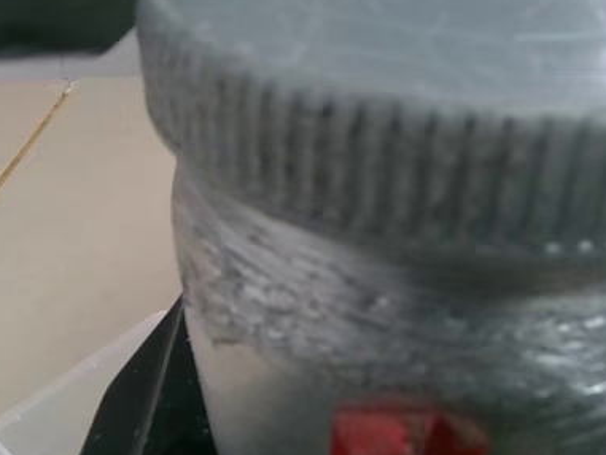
Could you estimate how far the surface at (148, 419) is from the camera? Tell me briefly.
Approximately 6.3 cm.
How far away does the surface at (568, 239) sit from the point where this was shot? Tell me briefly.
About 4.9 cm from the camera.
Distance, the surface at (104, 404) to the surface at (199, 444)? Tell me briefly.
Estimated: 1.1 cm.
Along the viewing direction, how far away is the surface at (183, 439)? Answer in a sentence.
That's 6.2 cm.
depth from camera for the surface at (199, 444)
Tell me briefly.
About 6.3 cm from the camera.
Let me check the distance from the surface at (388, 183) to the surface at (568, 239). Answer in a sentence.
That's roughly 1.5 cm.
